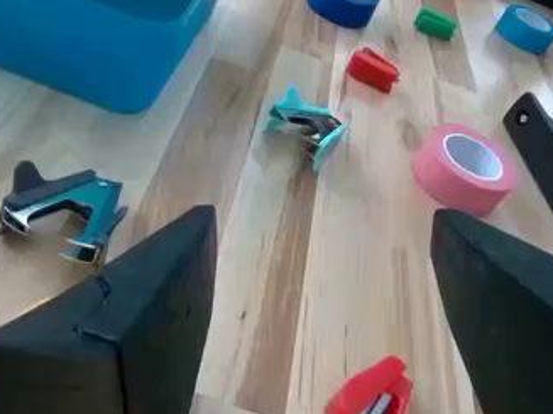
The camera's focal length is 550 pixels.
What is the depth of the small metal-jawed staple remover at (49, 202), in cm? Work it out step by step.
Actual span ≈ 4.4 cm
Edge pixels: (12, 189), (114, 227)
Span in pixels = sqrt((114 - 12)^2 + (227 - 189)^2) = 109 px
Depth = focal length * actual span / span in pixels = 550 * 4.4 / 109 = 22.2 cm
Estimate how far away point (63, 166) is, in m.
0.272
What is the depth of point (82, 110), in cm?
30.6
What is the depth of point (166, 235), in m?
0.090
